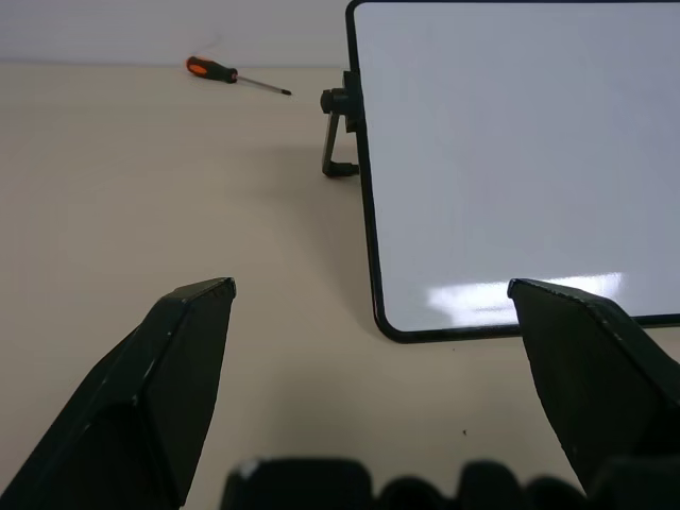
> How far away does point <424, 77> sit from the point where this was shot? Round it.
23 centimeters
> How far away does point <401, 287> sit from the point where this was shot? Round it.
20 centimeters
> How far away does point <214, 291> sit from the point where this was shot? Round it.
9 centimeters
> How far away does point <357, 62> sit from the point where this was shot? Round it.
23 centimeters
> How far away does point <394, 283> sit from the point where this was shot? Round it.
20 centimeters
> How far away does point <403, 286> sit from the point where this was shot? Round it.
20 centimeters
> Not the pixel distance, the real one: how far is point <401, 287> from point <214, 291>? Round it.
12 centimeters
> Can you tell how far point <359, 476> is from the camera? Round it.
5 centimeters
